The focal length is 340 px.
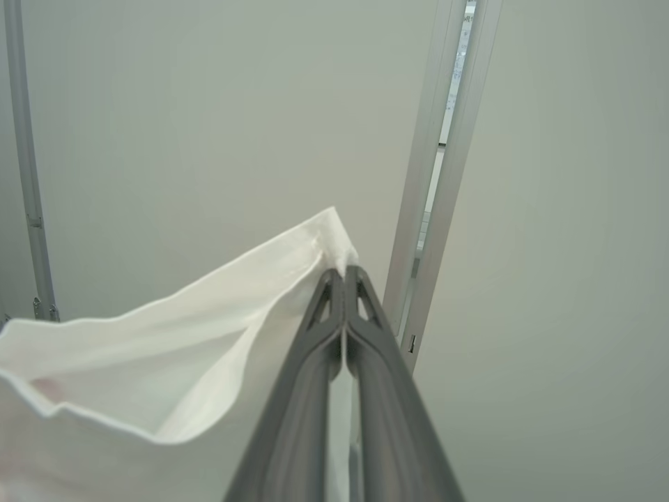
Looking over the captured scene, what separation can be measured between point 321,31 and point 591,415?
717 millimetres

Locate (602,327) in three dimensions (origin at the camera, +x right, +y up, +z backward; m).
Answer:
(0.385, -0.110, -0.488)

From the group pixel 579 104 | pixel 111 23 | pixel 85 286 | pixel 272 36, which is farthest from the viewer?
pixel 85 286

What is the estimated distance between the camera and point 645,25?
0.396 metres

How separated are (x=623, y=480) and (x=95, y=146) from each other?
1.140m

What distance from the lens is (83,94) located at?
2.284ft

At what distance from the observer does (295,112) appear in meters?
0.566

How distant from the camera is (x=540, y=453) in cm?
55.3

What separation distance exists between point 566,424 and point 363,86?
612mm

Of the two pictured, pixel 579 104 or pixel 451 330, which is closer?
pixel 579 104

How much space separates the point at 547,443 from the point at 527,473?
2.68 inches

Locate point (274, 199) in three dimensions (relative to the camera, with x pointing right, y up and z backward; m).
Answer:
(-0.107, 0.091, -0.617)

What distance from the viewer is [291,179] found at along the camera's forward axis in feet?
1.961

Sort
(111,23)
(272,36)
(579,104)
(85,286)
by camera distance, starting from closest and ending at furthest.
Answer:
(579,104), (272,36), (111,23), (85,286)

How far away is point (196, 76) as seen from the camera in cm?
60.6

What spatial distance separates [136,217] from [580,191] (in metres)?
0.802

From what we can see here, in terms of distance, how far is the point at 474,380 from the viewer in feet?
1.864

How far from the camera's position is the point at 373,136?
53.5 centimetres

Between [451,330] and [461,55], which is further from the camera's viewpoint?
[451,330]

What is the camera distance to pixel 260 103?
0.581m

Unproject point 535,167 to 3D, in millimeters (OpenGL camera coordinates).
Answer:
(279, 115, -474)

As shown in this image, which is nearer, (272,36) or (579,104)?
(579,104)

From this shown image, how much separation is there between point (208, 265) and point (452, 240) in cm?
47.2
